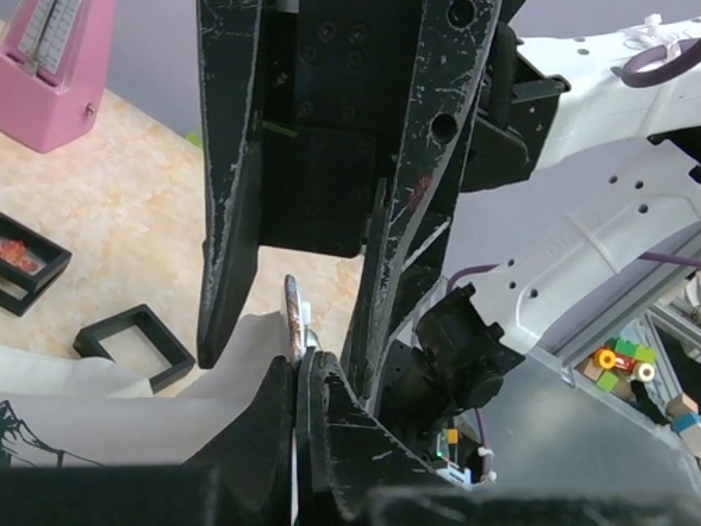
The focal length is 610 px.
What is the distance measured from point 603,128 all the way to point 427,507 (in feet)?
1.215

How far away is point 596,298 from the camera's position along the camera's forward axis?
2.869 ft

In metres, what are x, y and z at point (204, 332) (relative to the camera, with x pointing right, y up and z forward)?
(-0.042, -0.020, 0.172)

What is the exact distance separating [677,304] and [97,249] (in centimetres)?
133.2

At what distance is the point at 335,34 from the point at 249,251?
75mm

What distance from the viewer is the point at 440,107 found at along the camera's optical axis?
18.5 cm

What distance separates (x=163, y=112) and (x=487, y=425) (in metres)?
0.588

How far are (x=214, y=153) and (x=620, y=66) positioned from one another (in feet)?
0.879

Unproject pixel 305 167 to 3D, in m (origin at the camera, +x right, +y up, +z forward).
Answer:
(-0.017, 0.035, 0.221)

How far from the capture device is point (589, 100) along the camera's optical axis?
341 millimetres

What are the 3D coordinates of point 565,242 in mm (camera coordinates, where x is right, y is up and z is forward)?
(171, 16, 498)

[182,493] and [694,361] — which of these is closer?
[182,493]

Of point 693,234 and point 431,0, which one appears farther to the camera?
point 693,234

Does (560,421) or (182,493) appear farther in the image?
(560,421)

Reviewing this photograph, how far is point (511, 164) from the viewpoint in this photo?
32.3 cm

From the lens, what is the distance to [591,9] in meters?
0.691

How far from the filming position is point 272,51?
8.08 inches

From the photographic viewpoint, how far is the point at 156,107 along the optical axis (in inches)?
32.48

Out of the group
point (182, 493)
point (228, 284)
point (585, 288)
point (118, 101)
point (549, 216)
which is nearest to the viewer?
point (182, 493)

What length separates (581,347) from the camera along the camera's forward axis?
2.958 feet

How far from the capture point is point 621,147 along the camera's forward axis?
0.770 m

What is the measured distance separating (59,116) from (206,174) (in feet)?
1.598

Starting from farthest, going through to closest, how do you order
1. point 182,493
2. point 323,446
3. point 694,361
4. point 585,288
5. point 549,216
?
1. point 694,361
2. point 549,216
3. point 585,288
4. point 323,446
5. point 182,493
